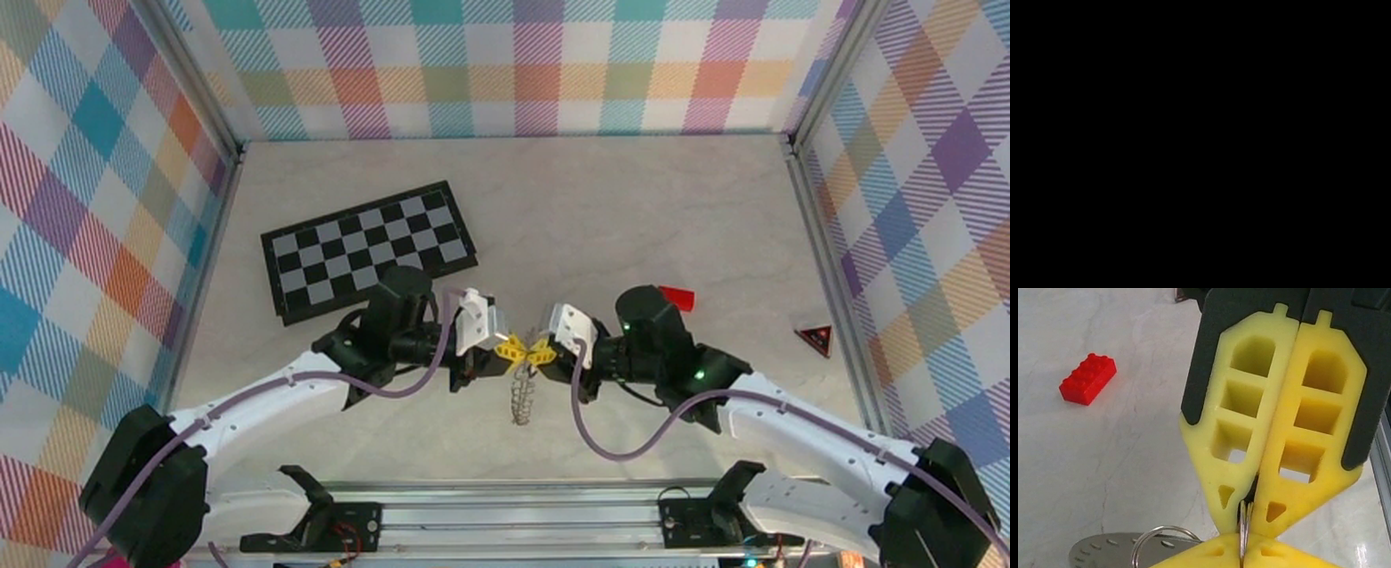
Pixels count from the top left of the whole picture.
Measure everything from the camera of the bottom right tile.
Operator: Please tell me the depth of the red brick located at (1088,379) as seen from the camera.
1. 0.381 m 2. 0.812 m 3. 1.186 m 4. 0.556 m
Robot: 1.
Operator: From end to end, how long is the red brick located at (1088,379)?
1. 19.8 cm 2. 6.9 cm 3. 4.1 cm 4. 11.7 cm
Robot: 2.
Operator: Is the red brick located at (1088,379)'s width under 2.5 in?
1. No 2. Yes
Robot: 2.
